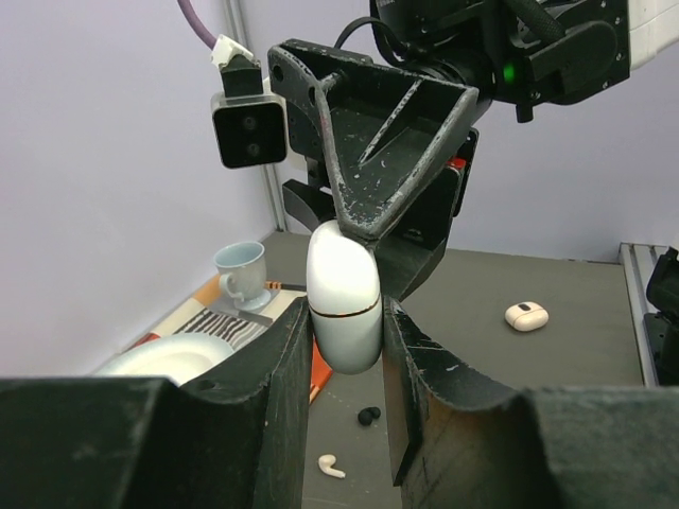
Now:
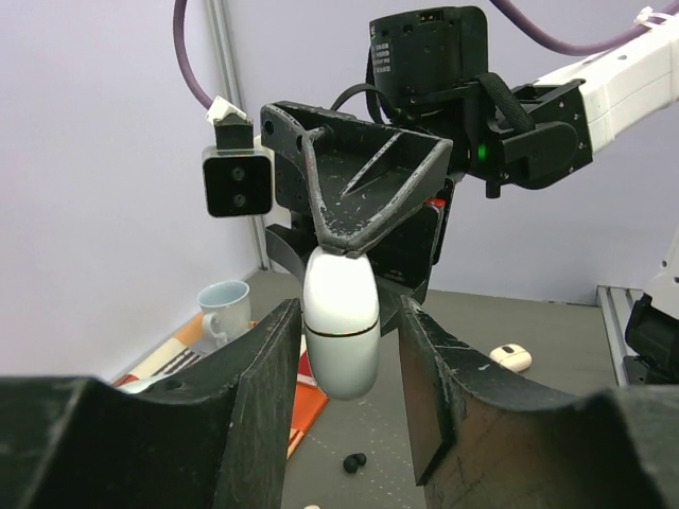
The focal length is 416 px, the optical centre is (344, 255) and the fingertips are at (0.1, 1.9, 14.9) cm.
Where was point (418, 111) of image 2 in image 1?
[430, 41]
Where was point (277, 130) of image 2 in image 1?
[287, 77]
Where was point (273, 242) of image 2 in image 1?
[290, 199]
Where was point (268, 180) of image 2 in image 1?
[281, 128]
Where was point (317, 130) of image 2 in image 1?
[330, 78]
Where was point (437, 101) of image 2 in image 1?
[450, 25]
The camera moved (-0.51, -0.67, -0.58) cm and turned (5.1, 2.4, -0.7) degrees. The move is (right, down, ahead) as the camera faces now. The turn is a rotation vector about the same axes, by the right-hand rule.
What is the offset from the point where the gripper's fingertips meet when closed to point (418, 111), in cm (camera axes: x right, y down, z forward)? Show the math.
In image 1: (430, 41)
Lens distortion: too large to triangulate
Depth by eye ~ 26.2 cm
Right of the camera = (x - centre x) * depth / focal length = (418 - 344) * 26.2 / 416 = 4.7 cm
Down from the camera = (y - centre y) * depth / focal length = (111 - 255) * 26.2 / 416 = -9.1 cm
From the fingertips = (right, down, depth) - fingertips = (4.7, -9.1, 26.2) - (0.1, 1.9, 14.9) = (4.6, -11.0, 11.3) cm
Would the fingertips close on that exact spot? no
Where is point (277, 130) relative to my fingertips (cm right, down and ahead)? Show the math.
In image 1: (287, 77)
Lens distortion: too large to triangulate
Depth by eye ~ 20.7 cm
Right of the camera = (x - centre x) * depth / focal length = (277 - 344) * 20.7 / 416 = -3.3 cm
Down from the camera = (y - centre y) * depth / focal length = (130 - 255) * 20.7 / 416 = -6.2 cm
From the fingertips = (right, down, depth) - fingertips = (-3.3, -6.2, 20.7) - (0.1, 1.9, 14.9) = (-3.4, -8.1, 5.8) cm
Would the fingertips close on that exact spot? no
